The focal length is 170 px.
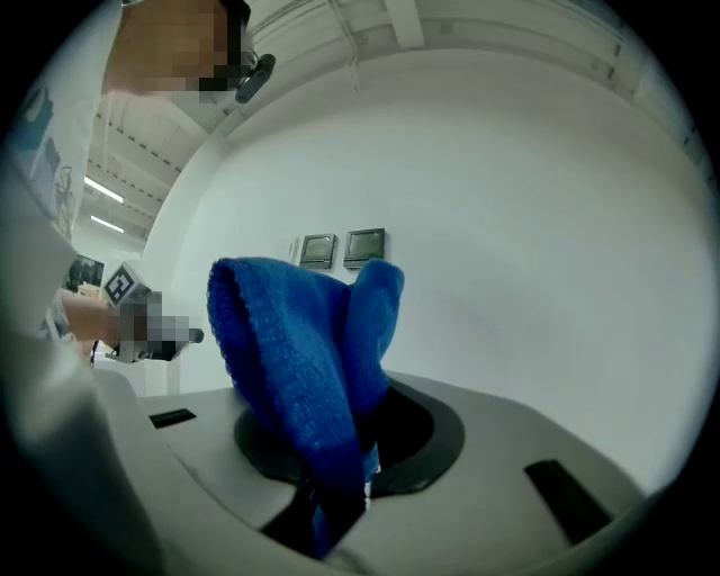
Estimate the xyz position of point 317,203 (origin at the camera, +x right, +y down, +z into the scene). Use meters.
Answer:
(-0.124, -0.241, 0.459)

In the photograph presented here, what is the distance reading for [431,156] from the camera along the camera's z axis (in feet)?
1.183

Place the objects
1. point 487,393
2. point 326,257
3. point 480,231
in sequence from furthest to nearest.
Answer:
1. point 326,257
2. point 480,231
3. point 487,393

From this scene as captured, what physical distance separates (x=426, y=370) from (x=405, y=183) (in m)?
0.401

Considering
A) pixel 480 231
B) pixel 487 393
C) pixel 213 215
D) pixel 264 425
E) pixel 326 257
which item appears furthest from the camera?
pixel 213 215

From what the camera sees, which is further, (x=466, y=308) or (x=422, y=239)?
(x=422, y=239)

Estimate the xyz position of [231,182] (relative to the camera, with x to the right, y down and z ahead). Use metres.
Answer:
(-0.784, -0.624, 0.790)

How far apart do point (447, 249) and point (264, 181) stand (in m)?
0.759

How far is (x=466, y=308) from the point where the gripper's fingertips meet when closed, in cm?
23.2

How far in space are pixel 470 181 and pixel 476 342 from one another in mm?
336

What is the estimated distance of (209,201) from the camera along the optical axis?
33.89 inches

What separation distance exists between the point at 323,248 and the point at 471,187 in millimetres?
364

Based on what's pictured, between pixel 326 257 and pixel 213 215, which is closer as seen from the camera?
pixel 326 257

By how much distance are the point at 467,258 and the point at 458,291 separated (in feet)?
0.216

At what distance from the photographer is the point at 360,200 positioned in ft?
1.320

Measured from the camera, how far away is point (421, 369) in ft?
0.833

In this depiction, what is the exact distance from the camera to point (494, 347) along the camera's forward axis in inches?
8.58

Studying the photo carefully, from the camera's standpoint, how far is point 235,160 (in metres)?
0.934

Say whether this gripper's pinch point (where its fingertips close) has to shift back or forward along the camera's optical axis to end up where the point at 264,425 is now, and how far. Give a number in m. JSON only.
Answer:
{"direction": "back", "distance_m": 0.060}

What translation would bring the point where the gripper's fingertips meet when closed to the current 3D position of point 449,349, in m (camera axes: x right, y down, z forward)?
(0.150, 0.050, 0.139)

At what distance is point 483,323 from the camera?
0.235 m

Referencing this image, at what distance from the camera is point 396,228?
343mm

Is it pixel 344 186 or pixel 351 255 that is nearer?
pixel 351 255

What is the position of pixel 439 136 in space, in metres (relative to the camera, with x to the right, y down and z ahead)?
(0.227, -0.429, 0.369)

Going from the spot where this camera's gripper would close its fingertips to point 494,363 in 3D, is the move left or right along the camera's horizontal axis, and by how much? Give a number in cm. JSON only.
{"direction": "right", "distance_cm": 21.6}

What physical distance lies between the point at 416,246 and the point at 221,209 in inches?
40.13

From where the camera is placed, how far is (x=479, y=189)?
293 mm
